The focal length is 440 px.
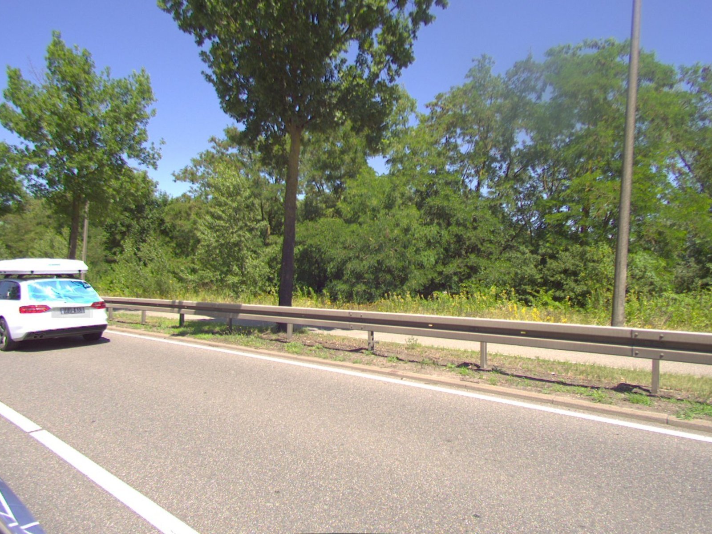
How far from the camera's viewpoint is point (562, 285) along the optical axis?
57.7 feet

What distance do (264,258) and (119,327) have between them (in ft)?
58.9

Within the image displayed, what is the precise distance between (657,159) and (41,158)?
2207cm

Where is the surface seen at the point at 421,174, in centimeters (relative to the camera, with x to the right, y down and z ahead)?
(298, -409, 2034)

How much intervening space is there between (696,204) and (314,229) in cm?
1667

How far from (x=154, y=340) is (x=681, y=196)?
1939cm

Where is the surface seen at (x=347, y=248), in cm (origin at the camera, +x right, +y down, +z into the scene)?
(-37, -77, 1944)

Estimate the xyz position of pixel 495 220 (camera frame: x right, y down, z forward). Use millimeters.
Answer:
(6130, -2004, 19568)

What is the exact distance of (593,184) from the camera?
670 inches

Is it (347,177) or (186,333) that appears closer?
(186,333)

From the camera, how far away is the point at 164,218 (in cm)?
4263

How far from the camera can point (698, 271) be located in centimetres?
1935

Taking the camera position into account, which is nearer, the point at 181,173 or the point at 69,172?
the point at 69,172

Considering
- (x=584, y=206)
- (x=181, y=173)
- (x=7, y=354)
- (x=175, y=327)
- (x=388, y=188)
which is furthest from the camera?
(x=181, y=173)

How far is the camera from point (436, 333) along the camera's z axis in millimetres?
6259

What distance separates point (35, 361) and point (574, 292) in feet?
52.7

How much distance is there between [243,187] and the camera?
23049 millimetres

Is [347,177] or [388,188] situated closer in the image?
[388,188]

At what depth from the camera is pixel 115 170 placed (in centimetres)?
1676

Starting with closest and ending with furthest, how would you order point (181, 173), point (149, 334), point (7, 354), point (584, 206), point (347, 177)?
1. point (7, 354)
2. point (149, 334)
3. point (584, 206)
4. point (347, 177)
5. point (181, 173)

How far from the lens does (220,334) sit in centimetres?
971

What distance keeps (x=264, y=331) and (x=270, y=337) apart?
0.95 meters

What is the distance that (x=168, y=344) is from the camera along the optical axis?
9.31m
